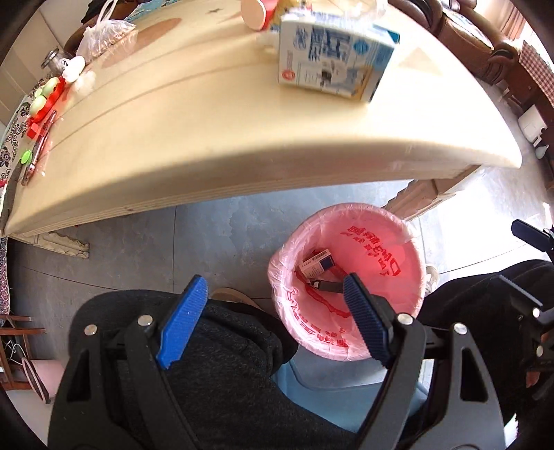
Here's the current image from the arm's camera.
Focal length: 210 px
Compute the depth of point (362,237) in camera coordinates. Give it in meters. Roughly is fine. I'd say 0.41 m.
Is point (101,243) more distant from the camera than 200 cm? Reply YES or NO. NO
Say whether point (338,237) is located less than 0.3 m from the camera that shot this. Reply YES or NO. NO
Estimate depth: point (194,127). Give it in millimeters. 160 mm from the camera.
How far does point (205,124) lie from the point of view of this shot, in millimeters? Roughly 159 mm.
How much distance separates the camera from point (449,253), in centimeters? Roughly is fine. Depth: 55 cm.
